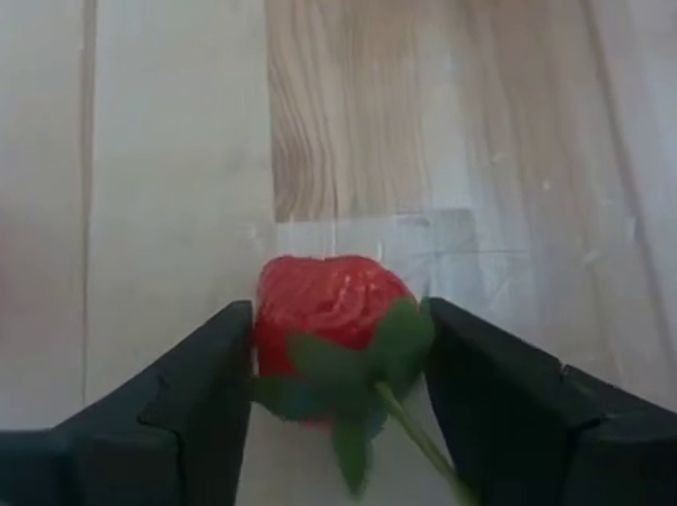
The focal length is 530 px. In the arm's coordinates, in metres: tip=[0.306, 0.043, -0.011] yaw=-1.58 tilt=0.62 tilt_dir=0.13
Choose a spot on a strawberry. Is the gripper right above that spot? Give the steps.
Strawberry: pixel (331, 323)
Spot straight below the gripper: (339, 318)
Offset right in the picture: about -0.002 m
Offset up in the picture: about -0.002 m
Picture right, in the arm's axes = (cos(yaw), sin(yaw)) = (cos(-1.58), sin(-1.58)) = (-0.009, -1.000)
Picture up, in the arm's axes = (-sin(yaw), cos(yaw)) = (1.000, -0.009)
Move = offset right * picture right + offset up * picture up = -0.002 * (-0.009, -1.000) + (-0.002) * (1.000, -0.009) = (-0.002, 0.002) m
Goal = tip + move = (0.306, 0.043) + (-0.002, 0.002) = (0.304, 0.045) m
Length of the move = sqrt((-0.002)^2 + 0.002^2) = 0.003 m
Lined up (within 0.02 m)? 0.003 < 0.02, so yes
